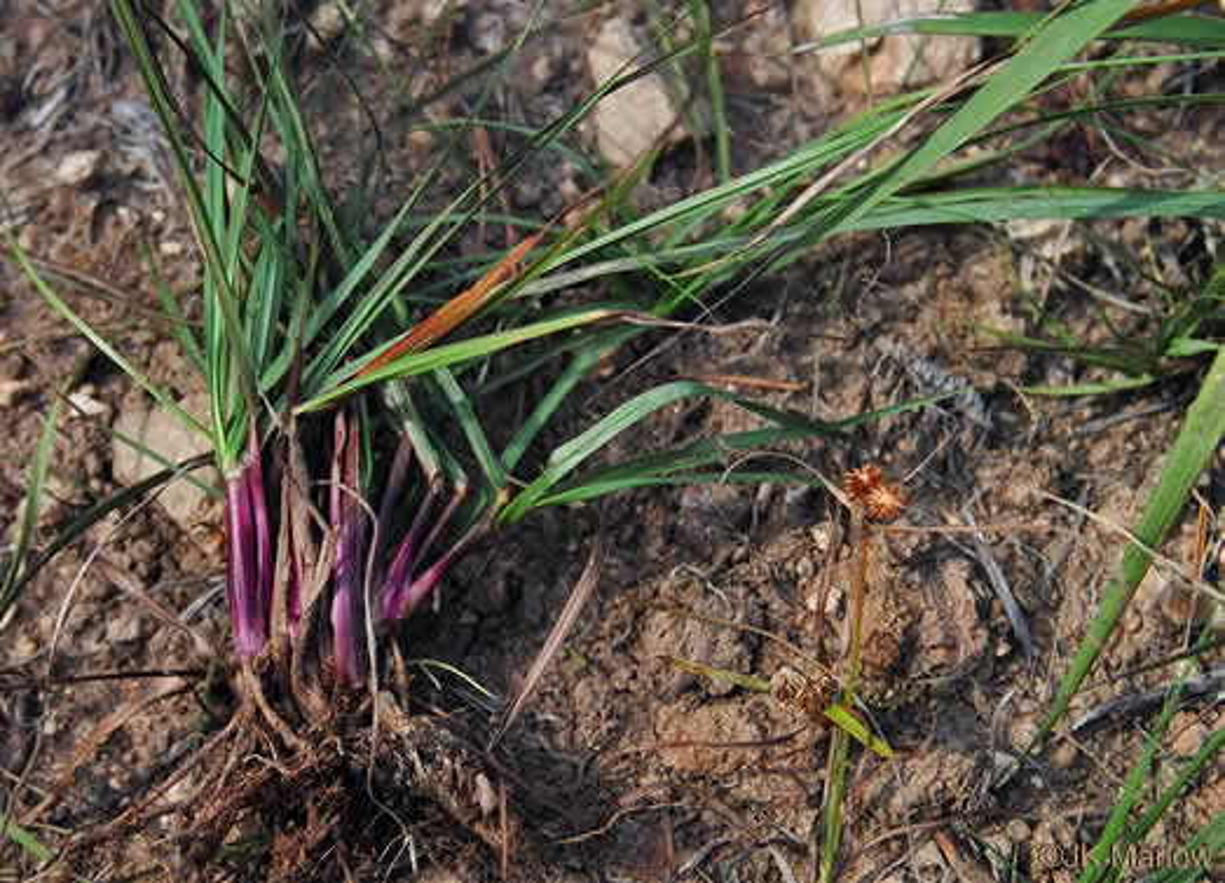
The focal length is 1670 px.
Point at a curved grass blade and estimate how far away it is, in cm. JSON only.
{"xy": [1153, 518], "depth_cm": 34.0}
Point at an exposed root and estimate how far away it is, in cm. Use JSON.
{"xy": [315, 797], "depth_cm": 36.1}
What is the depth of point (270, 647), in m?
0.368
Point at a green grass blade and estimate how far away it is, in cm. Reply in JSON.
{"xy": [448, 354], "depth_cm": 36.2}
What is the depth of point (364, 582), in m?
0.376
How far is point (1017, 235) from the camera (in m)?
0.425
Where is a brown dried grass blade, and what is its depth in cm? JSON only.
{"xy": [558, 633], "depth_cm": 37.6}
